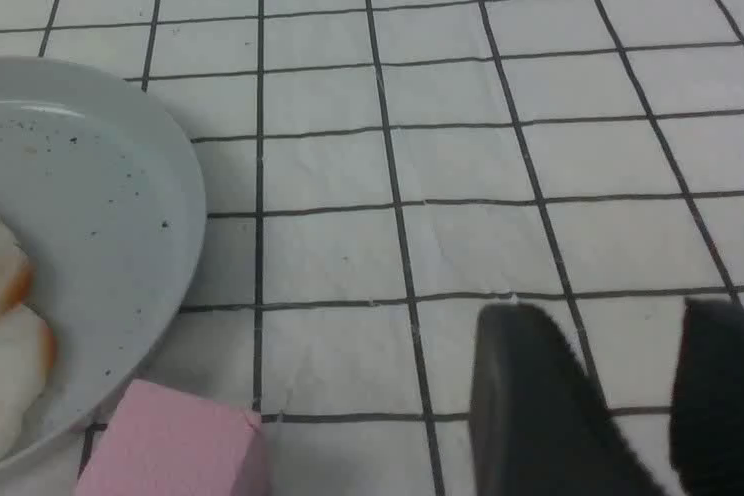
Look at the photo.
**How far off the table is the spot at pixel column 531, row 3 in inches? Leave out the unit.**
0.0

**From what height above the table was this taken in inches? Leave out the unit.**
9.2

